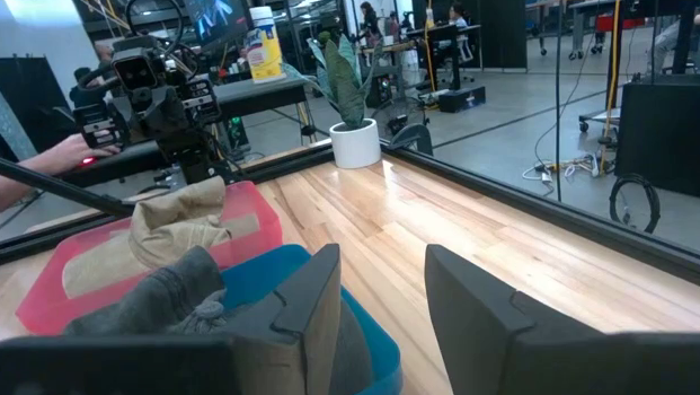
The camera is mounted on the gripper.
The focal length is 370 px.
[request] Report the depth difference of the point at 267,77 with respect to the point at 637,348. Use cm. No need to be exact.
[reply] ~108 centimetres
[request] Please report the distance between the lens and the point at 579,305. Use cm. No need to be exact.
[reply] ~30 centimetres
[request] Give me the depth of the point at 443,95. Use cm. No need to be exact.
[reply] ~406 centimetres
[request] Of the two, the point at 437,281 and the point at 169,98, which is closest to the camera?
[reply] The point at 437,281
[request] What's the distance from my viewpoint to the point at 219,155? Use cm. No need to be exact.
[reply] ~71 centimetres
